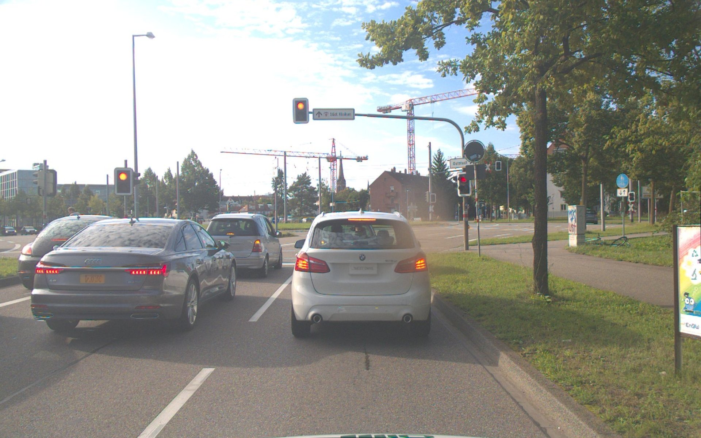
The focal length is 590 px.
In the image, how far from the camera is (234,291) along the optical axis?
10.8 metres

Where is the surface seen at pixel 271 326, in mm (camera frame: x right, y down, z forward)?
(-1194, 1494, 8308)

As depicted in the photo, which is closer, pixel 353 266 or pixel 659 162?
pixel 353 266

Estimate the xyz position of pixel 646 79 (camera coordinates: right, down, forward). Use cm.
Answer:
(474, -212, 965)

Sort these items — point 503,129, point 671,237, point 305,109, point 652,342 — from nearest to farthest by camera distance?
1. point 652,342
2. point 503,129
3. point 671,237
4. point 305,109

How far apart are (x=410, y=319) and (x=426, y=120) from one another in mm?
18617

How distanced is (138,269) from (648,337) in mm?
5845

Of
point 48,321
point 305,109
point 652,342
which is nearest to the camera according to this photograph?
point 652,342

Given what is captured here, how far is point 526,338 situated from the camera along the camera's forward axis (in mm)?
6577

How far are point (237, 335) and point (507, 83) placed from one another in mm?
6243

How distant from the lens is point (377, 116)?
24.8 m

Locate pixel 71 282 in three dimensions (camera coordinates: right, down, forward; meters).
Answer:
(-3.33, 0.74, 6.89)

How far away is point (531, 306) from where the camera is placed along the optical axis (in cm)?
848

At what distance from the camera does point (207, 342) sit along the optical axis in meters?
7.20

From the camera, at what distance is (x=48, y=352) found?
685cm

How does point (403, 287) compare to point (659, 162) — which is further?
point (659, 162)

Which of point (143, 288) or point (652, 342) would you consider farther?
point (143, 288)

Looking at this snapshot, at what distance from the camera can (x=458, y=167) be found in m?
25.0

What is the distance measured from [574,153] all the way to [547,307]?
26.3 meters

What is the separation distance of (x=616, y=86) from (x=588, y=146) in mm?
25566

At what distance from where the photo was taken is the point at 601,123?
32135 millimetres

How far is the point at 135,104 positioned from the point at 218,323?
72.1 ft

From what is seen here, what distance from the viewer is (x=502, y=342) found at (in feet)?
21.4
